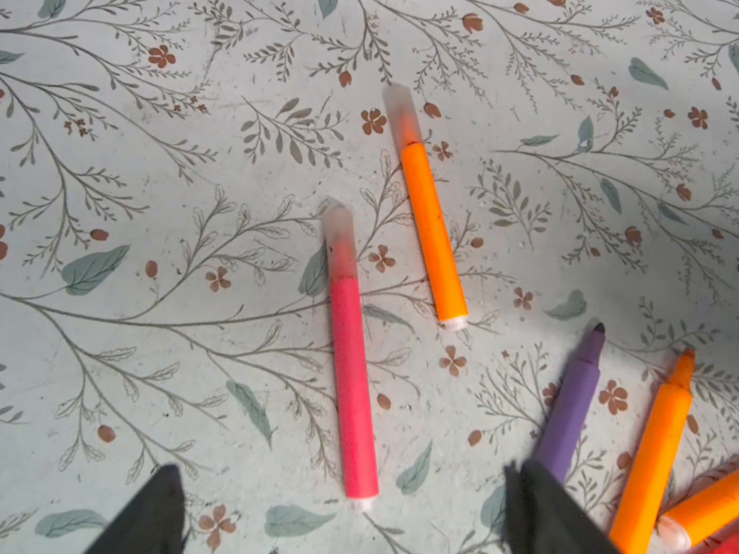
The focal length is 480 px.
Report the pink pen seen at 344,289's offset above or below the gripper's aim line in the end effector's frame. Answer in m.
down 0.052
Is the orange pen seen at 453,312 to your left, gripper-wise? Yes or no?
no
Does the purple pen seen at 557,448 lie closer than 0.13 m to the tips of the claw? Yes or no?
no
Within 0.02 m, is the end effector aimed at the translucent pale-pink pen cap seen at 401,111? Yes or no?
no
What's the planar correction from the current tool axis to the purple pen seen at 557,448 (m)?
right 0.106 and down 0.115
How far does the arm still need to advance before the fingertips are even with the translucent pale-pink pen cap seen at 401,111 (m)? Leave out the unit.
0.221
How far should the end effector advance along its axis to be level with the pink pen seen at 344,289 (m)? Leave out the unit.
0.140
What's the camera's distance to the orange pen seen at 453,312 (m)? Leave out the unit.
0.247
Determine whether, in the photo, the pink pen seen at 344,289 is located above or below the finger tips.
above
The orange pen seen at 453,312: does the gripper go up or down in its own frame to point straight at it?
down
